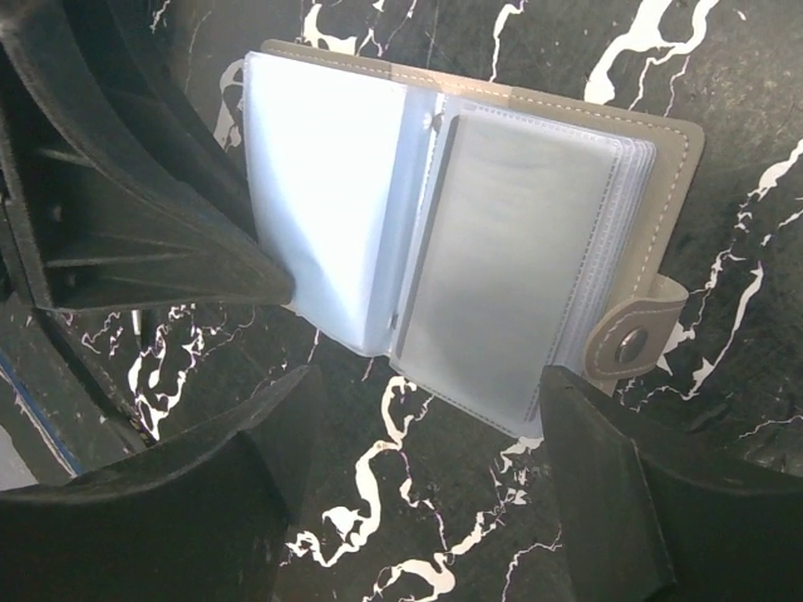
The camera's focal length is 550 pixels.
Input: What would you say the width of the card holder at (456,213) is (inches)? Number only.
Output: 3.9
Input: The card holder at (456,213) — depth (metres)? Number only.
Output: 0.166
